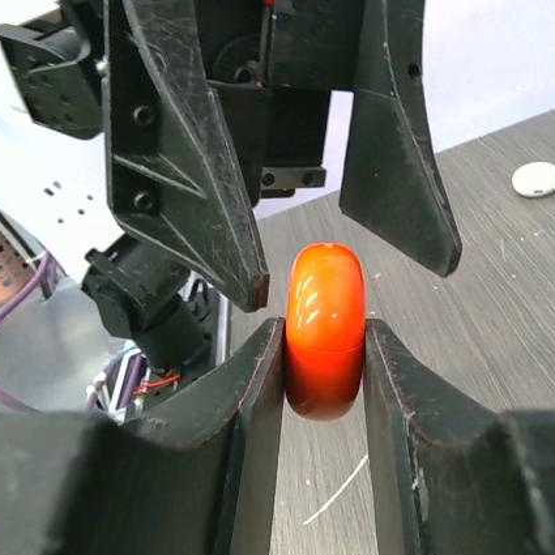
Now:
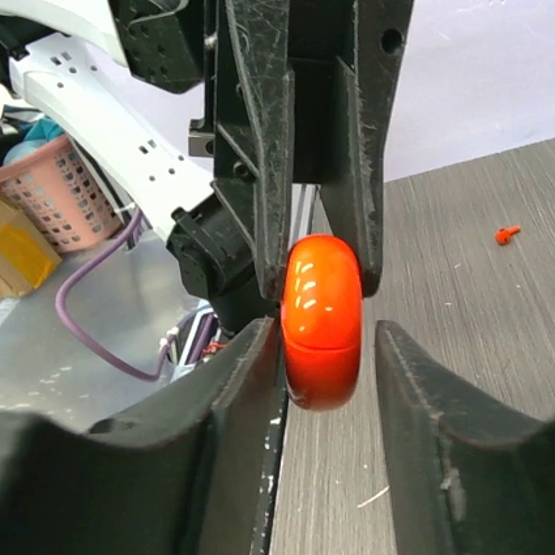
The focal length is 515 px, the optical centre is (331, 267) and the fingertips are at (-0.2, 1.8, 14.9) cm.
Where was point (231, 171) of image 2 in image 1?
[133, 205]
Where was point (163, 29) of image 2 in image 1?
[66, 79]
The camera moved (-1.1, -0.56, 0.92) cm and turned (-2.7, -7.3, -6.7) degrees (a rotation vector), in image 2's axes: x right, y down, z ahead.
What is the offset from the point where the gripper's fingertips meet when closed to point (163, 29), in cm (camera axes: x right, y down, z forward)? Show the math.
In image 1: (66, 79)
Lens distortion: too large to triangulate
Depth ~ 27.3 cm
Right of the camera = (x - centre x) * depth / focal length = (163 - 331) * 27.3 / 515 = -8.9 cm
Down from the camera = (y - centre y) * depth / focal length = (29 - 267) * 27.3 / 515 = -12.6 cm
Offset = (right, down, depth) - fingertips = (-8.9, -12.6, 27.3) - (-0.2, 1.8, 14.9) = (-8.7, -14.4, 12.4) cm
Between the fingers? no
